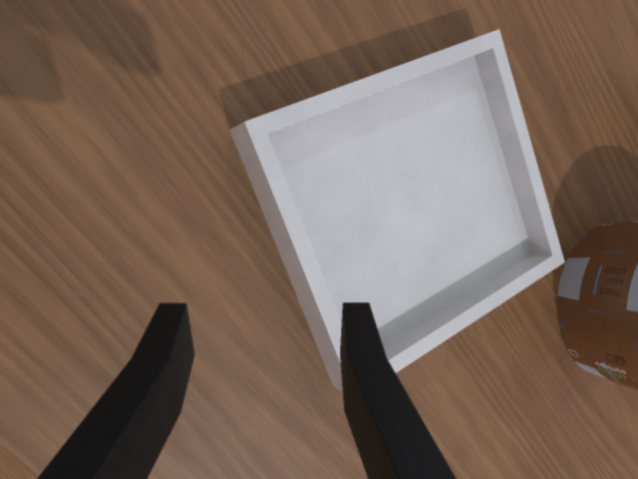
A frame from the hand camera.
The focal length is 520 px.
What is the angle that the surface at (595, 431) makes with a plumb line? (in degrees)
90 deg
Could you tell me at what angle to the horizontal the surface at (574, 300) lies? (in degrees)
85 deg
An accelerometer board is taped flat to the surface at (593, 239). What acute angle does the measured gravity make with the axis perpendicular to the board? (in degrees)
85 deg
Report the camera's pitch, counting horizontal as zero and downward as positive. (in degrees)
64 deg
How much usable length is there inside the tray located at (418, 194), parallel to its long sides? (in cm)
15.1 centimeters
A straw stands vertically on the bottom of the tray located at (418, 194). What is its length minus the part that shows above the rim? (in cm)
1.6 centimeters
